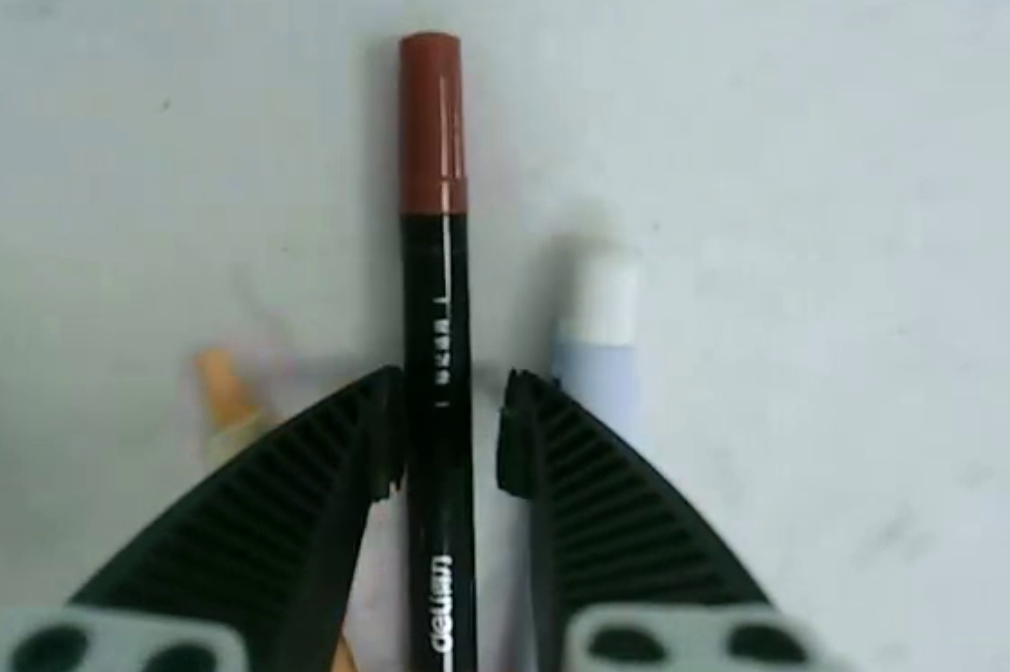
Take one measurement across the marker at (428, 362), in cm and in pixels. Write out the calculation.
Real size ≈ 1.1 cm
Opposite edges: (404, 363), (469, 362)
Size in the image = sqrt((469 - 404)^2 + (363 - 362)^2) = 65 px
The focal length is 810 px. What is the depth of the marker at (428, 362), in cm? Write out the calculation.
Depth = focal length * real size / size in the image = 810 * 1.1 / 65 = 13.7 cm
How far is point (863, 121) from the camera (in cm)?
14.8
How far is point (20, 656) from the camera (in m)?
0.07
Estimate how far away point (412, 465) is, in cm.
13.4
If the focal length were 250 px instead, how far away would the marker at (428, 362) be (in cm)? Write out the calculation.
Depth = focal length * real size / size in the image = 250 * 1.1 / 65 = 4.2 cm
